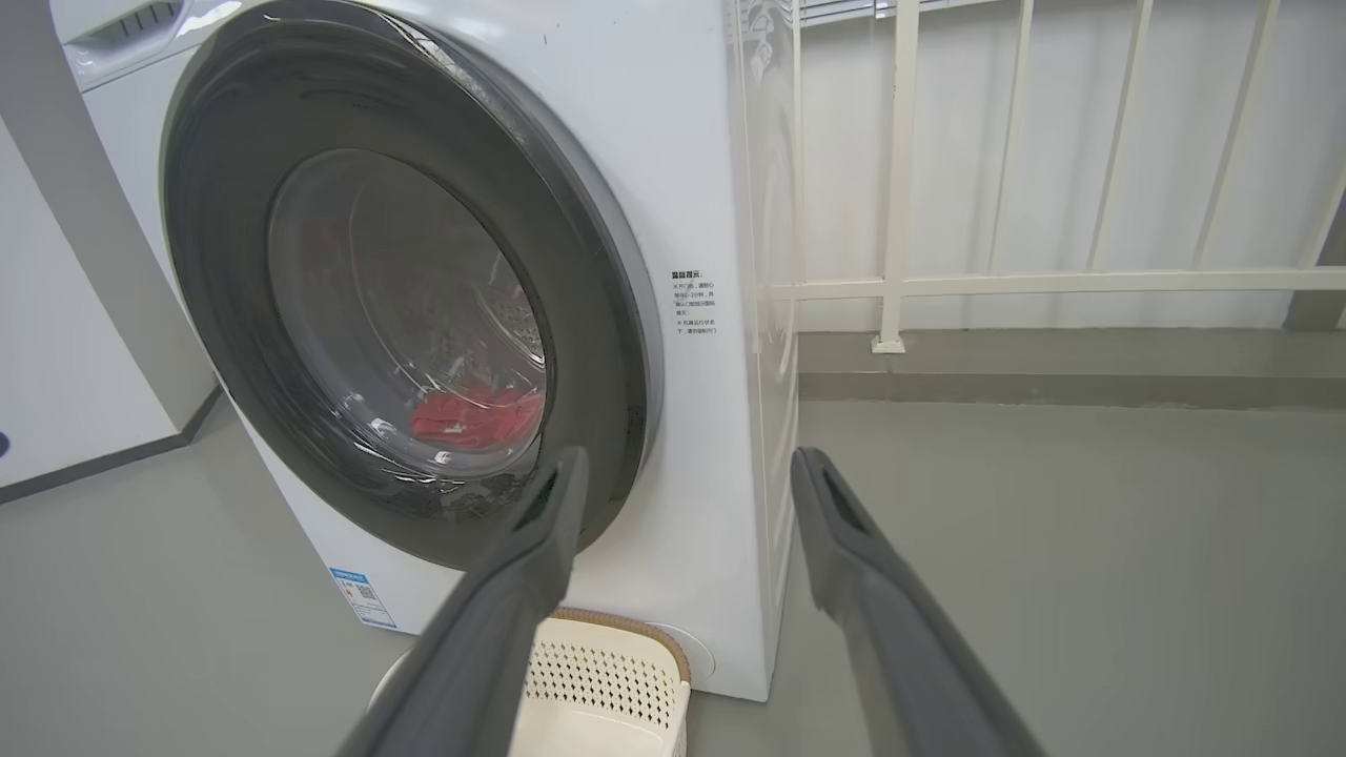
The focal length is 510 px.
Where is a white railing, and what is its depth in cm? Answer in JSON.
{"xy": [1081, 280], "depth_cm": 100.2}
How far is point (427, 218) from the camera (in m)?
0.449
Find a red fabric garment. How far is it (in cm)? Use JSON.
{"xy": [474, 418], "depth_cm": 53.8}
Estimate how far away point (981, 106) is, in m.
0.942
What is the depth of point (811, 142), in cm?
103.0
